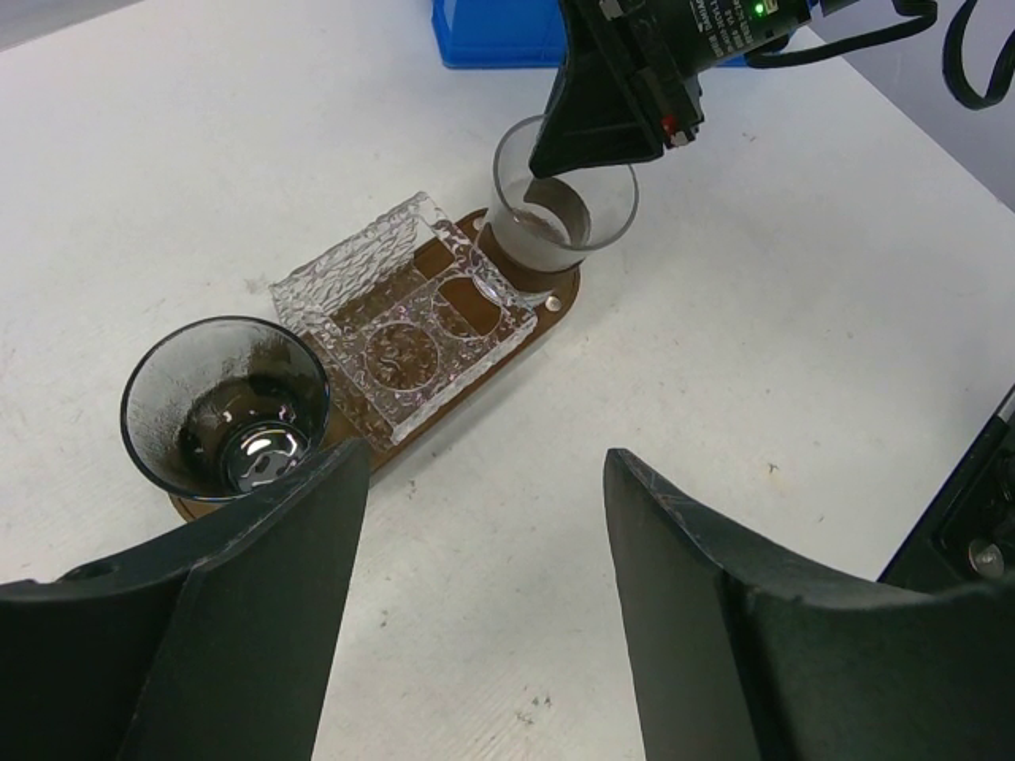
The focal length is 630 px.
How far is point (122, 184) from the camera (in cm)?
42.7
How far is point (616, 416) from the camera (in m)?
0.445
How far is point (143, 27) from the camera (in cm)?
47.5
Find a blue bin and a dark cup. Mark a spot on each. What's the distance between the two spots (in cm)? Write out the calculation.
Blue bin: pixel (481, 32), depth ≈ 49.6 cm
Dark cup: pixel (224, 411), depth ≈ 31.0 cm
Difference across the image ≈ 32.0 cm
Depth difference = 49.6 − 31.0 = 18.6 cm
Straight-line distance = √(difference across the image² + depth difference²) = √(32.0² + 18.6²) = 37.0 cm
